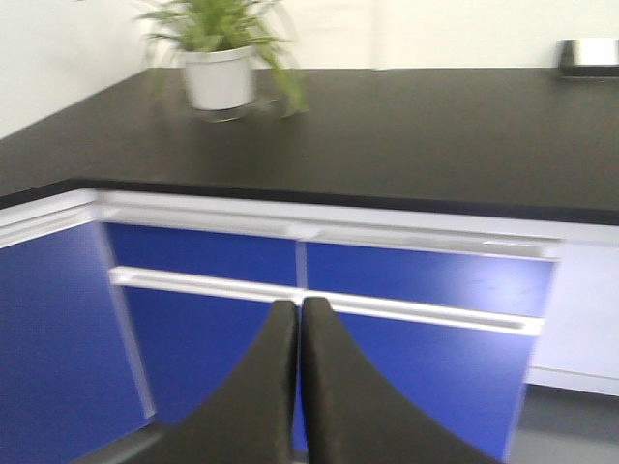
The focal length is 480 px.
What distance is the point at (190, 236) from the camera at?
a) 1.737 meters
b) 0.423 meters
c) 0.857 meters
c
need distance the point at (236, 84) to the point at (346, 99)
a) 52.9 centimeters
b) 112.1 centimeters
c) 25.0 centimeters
c
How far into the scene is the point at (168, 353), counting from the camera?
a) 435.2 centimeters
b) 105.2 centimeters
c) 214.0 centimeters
b
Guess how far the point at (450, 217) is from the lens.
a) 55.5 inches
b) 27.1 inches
b
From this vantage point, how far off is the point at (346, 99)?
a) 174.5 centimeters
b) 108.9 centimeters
b
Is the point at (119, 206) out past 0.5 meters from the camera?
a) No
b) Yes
b
